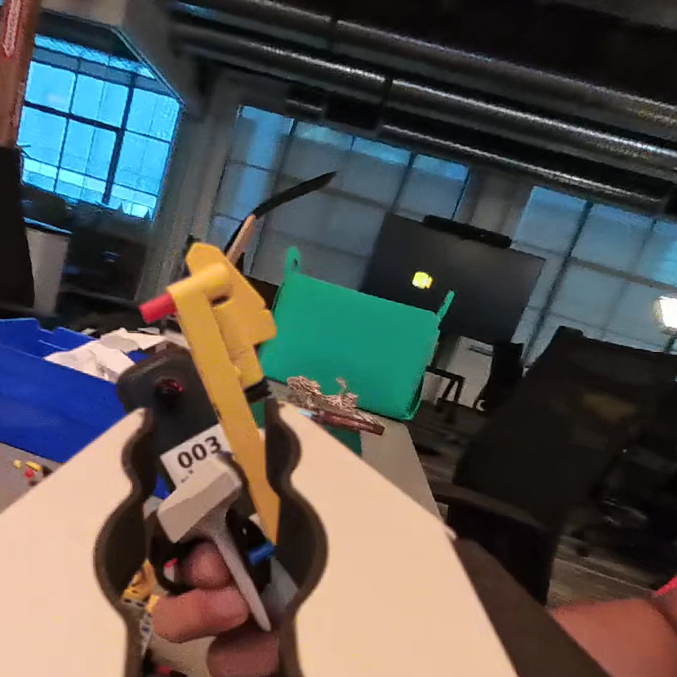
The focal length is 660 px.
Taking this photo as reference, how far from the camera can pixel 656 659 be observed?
0.408 meters

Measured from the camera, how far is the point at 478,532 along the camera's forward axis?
1292 mm

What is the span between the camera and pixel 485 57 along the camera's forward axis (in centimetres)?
579.3

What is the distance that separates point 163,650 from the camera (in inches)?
14.72

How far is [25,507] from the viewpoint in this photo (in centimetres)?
9.1

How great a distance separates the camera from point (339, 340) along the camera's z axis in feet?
5.291

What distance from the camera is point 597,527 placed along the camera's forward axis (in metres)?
4.218

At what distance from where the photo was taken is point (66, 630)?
2.73 inches

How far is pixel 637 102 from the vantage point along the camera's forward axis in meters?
5.870

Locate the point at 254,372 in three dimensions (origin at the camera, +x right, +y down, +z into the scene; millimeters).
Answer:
(-24, 11, 177)
